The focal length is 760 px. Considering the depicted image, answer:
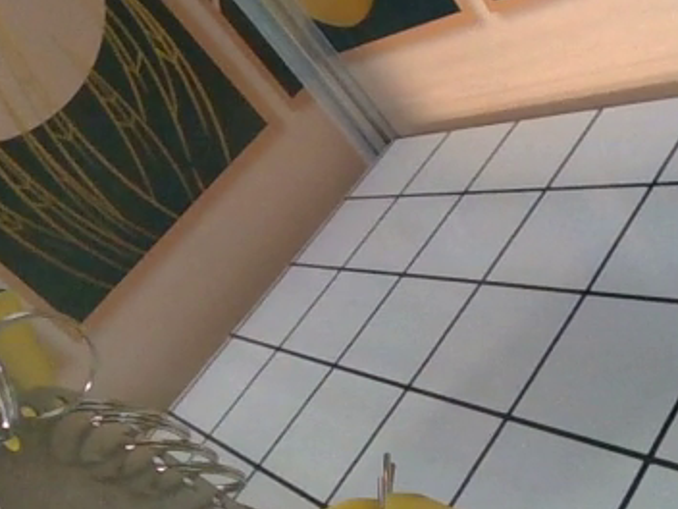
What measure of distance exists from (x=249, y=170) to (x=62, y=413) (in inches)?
28.89

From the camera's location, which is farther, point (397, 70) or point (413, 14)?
point (397, 70)

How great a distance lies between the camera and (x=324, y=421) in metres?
0.580

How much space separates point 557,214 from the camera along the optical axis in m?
0.574

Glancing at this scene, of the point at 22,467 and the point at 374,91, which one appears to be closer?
the point at 22,467

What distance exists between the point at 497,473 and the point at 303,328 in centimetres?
30.8

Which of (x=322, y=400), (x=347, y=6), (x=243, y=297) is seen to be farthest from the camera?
(x=243, y=297)

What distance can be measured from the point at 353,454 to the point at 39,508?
406mm

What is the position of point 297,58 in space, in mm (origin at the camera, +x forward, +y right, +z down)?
(881, -47, -225)

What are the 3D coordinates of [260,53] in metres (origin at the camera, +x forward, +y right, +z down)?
(0.872, -0.088, -0.229)

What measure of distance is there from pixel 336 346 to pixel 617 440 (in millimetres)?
293

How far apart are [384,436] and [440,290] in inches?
5.40

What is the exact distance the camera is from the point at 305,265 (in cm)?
80.7

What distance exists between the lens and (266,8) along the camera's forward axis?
2.792 feet

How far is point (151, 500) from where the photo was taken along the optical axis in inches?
5.57

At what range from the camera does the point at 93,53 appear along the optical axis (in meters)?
0.777

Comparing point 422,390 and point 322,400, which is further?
point 322,400

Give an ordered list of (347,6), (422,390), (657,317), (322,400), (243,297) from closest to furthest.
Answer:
(657,317)
(422,390)
(322,400)
(347,6)
(243,297)

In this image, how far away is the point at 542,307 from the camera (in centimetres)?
50.9

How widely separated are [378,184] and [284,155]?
0.126m

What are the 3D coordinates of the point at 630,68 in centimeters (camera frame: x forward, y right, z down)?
(62.4, 24.3, -15.5)

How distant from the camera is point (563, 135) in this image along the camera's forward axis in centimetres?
65.2

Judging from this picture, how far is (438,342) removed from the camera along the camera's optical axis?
21.95 inches
